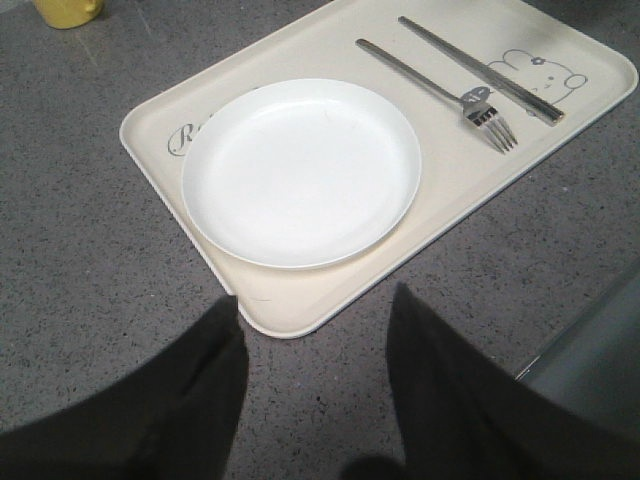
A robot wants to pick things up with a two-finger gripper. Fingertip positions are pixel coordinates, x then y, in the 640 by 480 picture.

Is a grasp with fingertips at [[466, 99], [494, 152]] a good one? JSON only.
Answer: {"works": false, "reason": "slips"}

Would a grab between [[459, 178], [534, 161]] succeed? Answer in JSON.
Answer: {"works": false, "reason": "misses"}

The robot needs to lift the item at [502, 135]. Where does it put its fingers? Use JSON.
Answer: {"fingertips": [[458, 138], [500, 110]]}

